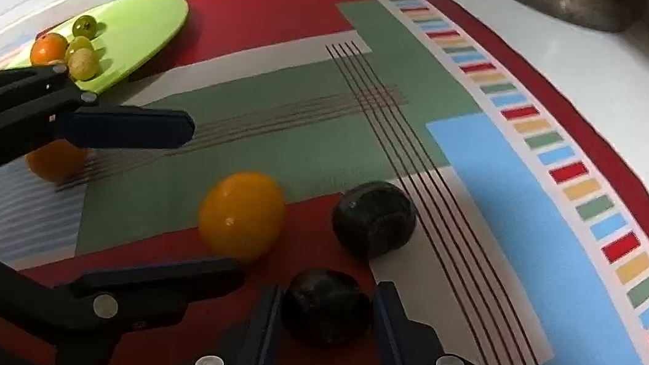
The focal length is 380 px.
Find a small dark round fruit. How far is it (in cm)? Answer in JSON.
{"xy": [325, 305], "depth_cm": 10.7}
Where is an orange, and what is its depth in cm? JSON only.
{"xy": [243, 213], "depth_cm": 12.9}
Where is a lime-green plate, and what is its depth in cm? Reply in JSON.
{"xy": [136, 28], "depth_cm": 29.2}
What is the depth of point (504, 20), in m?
0.277
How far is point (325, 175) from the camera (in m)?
0.173
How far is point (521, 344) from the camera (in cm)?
11.6
